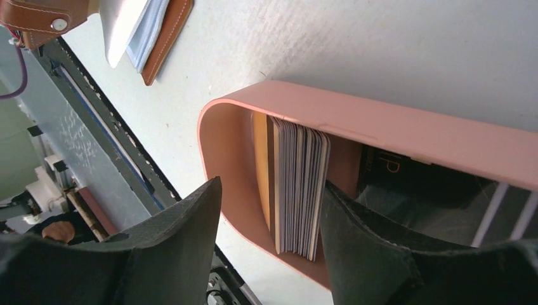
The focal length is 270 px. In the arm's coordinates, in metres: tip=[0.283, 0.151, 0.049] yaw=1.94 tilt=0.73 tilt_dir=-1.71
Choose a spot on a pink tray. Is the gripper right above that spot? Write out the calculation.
Pink tray: pixel (490, 150)
Going straight down, the gripper lands at: (268, 183)
Offset right in the picture ≈ 0.083 m
Offset up in the picture ≈ 0.051 m
Picture right, in the arm's axes = (cos(yaw), sin(yaw)) = (cos(1.94), sin(1.94)) = (-0.361, 0.933)
Picture up, in the arm's axes = (-sin(yaw), cos(yaw)) = (-0.933, -0.361)
Move = offset right × picture right + offset up × picture up = 0.083 × (-0.361, 0.933) + 0.051 × (-0.933, -0.361) = (-0.078, 0.059) m
Target = tip + move = (0.283, 0.151) + (-0.078, 0.059) = (0.205, 0.210) m
Length of the move = √((-0.078)² + 0.059²) = 0.098 m
Lined up (within 0.02 m)? 0.098 ≥ 0.02, so no
